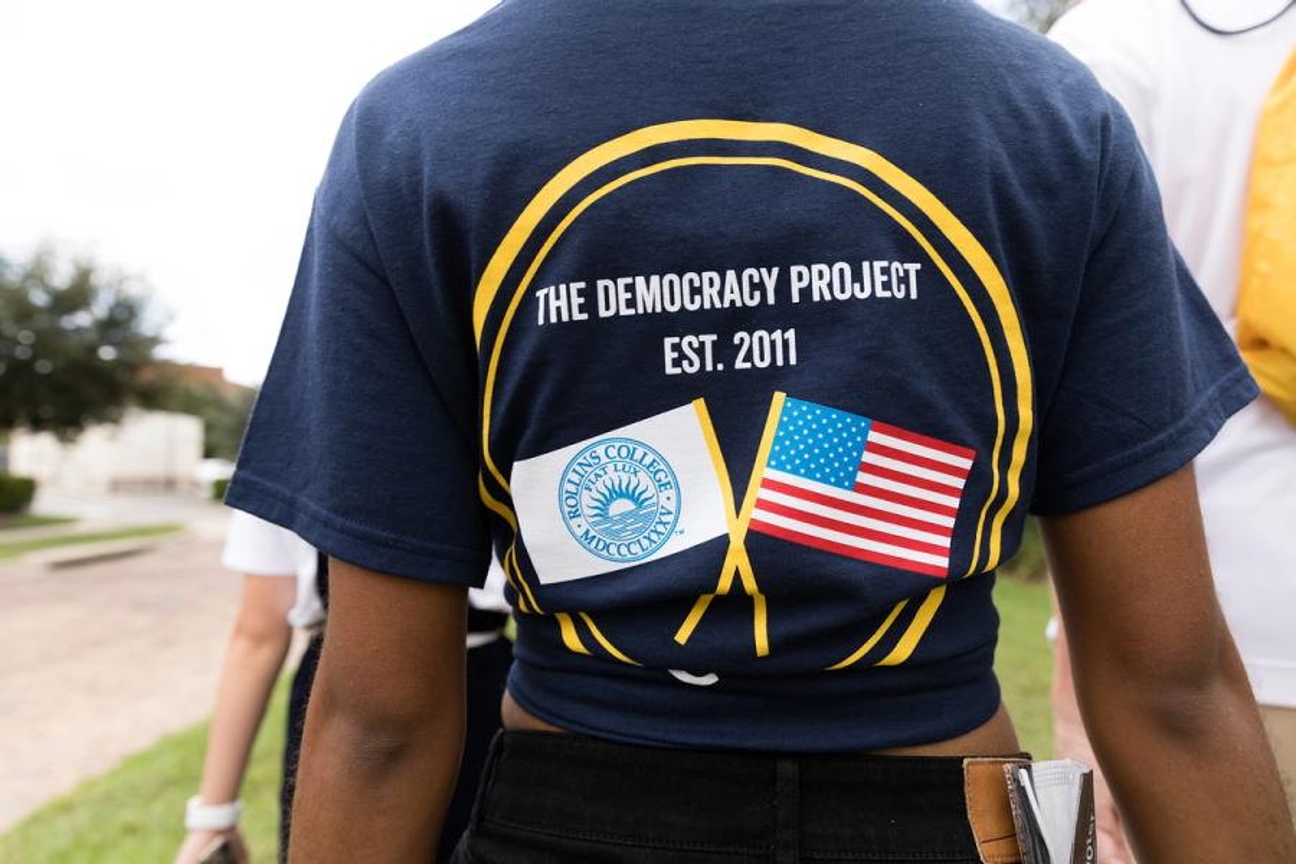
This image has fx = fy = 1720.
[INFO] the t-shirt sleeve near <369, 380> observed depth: 91 centimeters
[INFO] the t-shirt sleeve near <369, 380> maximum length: 25 centimeters
